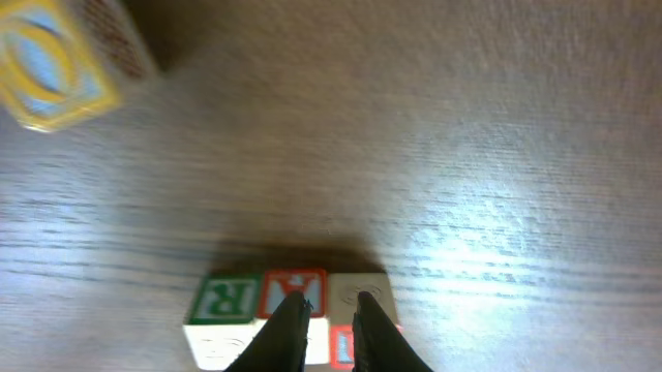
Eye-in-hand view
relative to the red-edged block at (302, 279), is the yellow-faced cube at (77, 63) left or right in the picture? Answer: Left
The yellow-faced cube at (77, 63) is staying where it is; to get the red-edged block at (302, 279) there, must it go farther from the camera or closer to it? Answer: Closer
